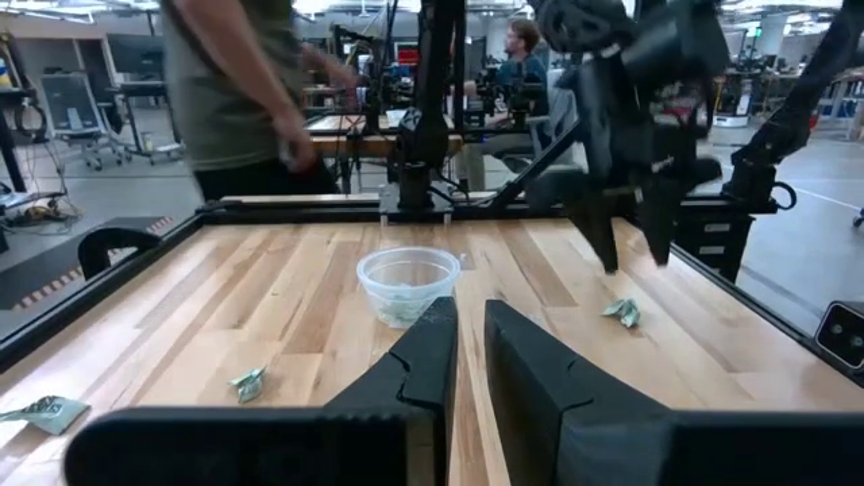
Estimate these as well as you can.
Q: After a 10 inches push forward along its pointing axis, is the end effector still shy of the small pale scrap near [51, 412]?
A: no
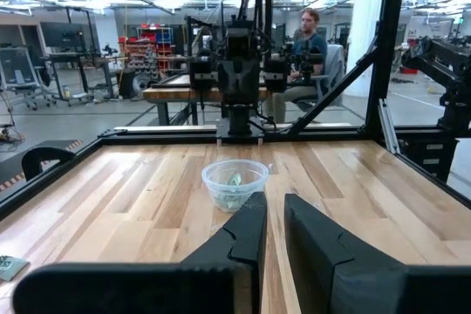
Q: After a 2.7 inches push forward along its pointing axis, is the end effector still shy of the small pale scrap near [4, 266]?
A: yes
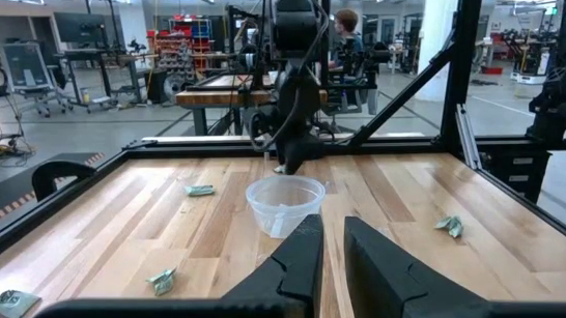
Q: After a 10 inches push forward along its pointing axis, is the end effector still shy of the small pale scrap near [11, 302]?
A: no
